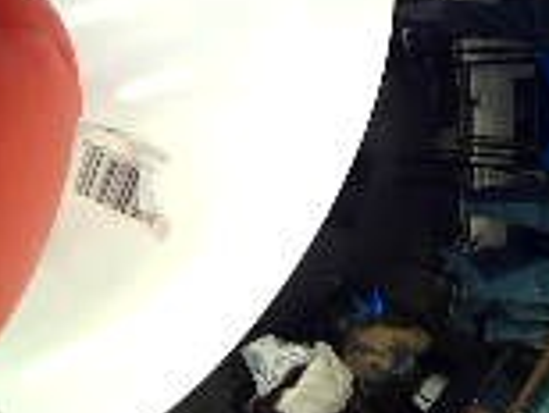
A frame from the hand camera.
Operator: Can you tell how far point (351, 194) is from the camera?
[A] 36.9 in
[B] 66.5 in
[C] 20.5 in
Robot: [A]
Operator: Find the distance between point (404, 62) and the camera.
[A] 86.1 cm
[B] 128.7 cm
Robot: [B]
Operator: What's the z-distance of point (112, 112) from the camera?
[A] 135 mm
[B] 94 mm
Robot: [A]
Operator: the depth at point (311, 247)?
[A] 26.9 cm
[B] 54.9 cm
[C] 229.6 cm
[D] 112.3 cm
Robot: [D]
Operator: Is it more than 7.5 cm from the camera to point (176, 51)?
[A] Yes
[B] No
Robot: [A]
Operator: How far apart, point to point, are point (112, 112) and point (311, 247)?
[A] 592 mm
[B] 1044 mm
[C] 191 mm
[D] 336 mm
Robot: [B]
